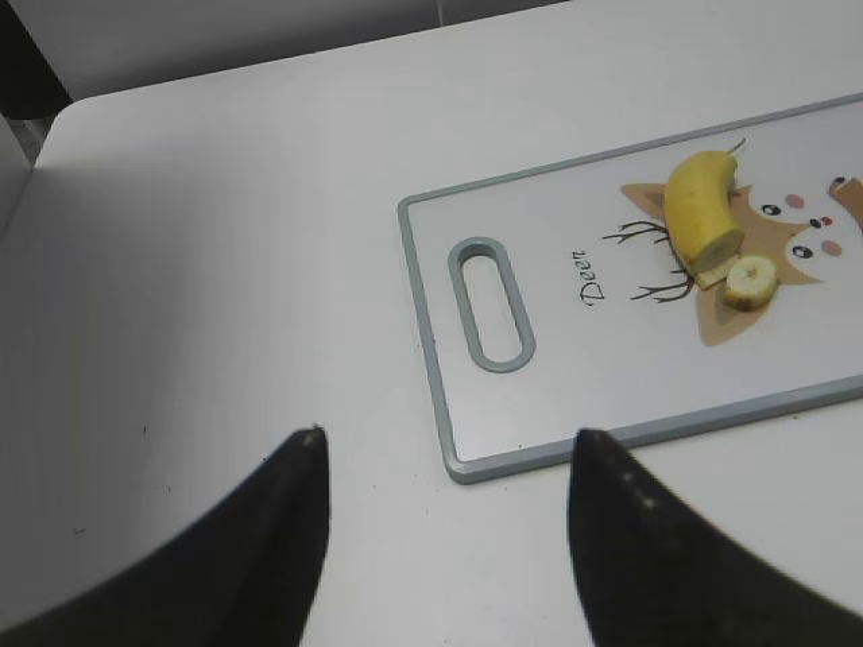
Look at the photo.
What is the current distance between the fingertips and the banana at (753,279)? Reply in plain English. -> Estimated at 316 millimeters.
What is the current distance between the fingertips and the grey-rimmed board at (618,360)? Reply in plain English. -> Estimated at 269 millimeters.
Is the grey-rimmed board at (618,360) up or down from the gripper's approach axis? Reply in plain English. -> The gripper should go down.
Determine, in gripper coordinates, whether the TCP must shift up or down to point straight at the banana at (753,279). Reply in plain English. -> Move down.
